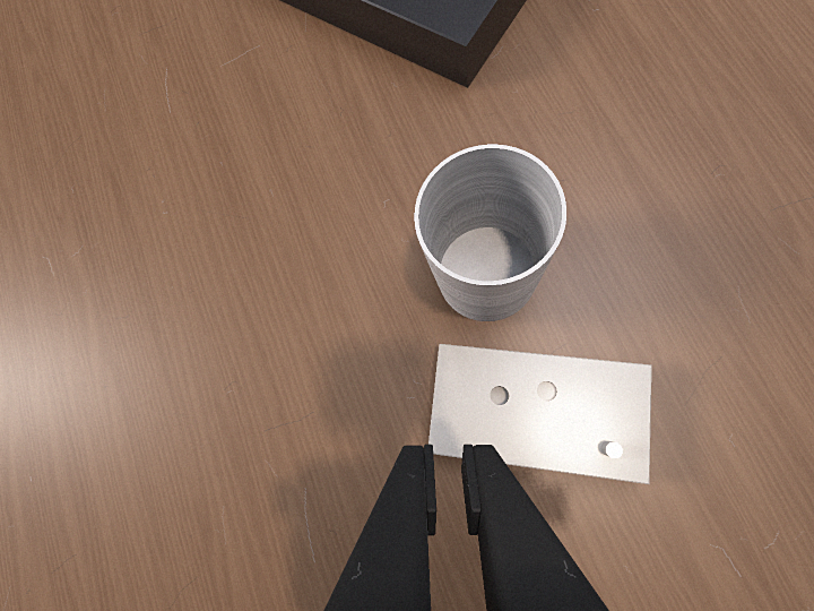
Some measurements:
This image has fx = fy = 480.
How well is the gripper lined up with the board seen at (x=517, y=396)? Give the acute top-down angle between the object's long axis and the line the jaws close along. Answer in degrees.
approx. 7 deg
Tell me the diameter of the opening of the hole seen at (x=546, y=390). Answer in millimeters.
approx. 9 millimeters
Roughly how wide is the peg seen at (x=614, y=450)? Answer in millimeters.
approx. 6 millimeters
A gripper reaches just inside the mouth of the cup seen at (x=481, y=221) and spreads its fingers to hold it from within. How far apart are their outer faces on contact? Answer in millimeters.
approx. 49 millimeters
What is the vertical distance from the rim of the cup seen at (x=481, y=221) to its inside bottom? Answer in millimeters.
approx. 74 millimeters
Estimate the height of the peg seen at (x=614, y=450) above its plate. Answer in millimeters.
approx. 8 millimeters
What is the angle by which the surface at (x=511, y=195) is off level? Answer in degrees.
approx. 89 deg
